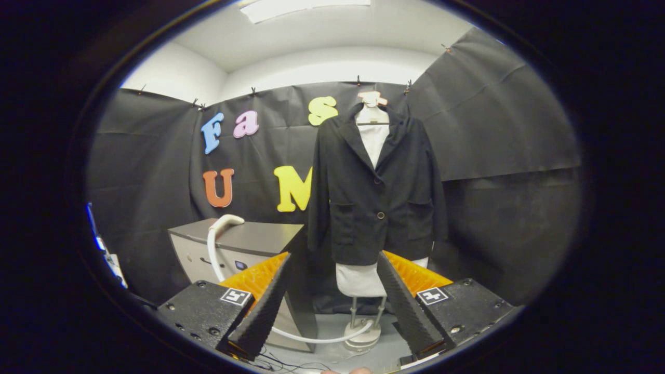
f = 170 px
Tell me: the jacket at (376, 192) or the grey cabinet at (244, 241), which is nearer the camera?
The grey cabinet
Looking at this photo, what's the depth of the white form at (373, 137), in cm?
~53.9cm
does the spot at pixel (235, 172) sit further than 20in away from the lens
Yes
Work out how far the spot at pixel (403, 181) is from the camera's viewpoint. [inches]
~19.7in
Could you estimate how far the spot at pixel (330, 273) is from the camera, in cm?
~95.8cm
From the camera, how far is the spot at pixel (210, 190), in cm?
~89.3cm
